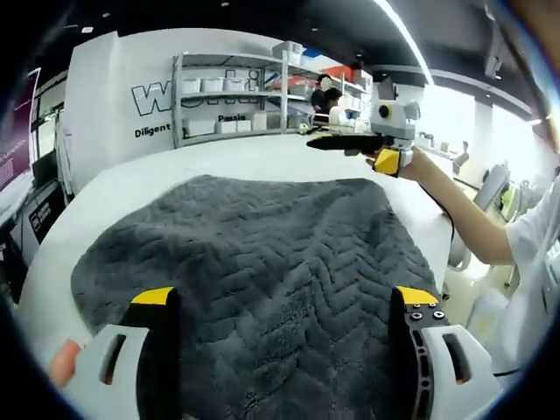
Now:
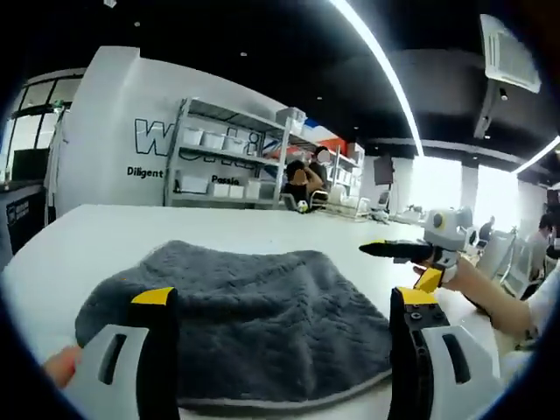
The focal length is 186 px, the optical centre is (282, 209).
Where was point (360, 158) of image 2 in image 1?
[368, 85]
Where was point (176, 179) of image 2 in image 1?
[183, 127]
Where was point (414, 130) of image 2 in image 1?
[420, 60]
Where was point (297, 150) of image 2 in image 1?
[299, 80]
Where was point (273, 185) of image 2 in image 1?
[279, 115]
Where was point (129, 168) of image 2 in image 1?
[137, 131]
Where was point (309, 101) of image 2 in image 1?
[304, 33]
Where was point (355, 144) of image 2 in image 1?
[361, 71]
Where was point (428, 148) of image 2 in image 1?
[439, 78]
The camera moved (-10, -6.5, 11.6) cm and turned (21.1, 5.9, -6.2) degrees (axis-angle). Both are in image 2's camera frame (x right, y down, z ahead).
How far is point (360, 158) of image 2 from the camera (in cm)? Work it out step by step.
Match in image 1: (368, 85)
Lens distortion: too large to triangulate
Estimated depth ≈ 494.5 cm
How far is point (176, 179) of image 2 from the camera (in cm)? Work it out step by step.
Match in image 1: (183, 127)
Lens distortion: too large to triangulate
Estimated depth ≈ 205.9 cm
